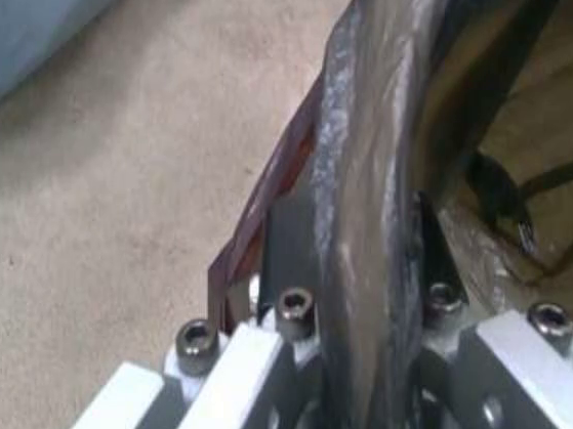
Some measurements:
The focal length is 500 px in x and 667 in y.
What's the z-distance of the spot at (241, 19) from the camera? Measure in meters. Roughly 0.687 m from the viewpoint.
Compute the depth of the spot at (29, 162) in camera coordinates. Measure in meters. Looks like 0.504 m.
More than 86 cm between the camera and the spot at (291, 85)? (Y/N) N
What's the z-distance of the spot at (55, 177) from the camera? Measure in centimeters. Roughly 50.2 cm from the viewpoint.
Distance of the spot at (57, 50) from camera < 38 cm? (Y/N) N
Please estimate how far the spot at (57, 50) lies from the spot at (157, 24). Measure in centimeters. About 12.4 cm, straight-line.
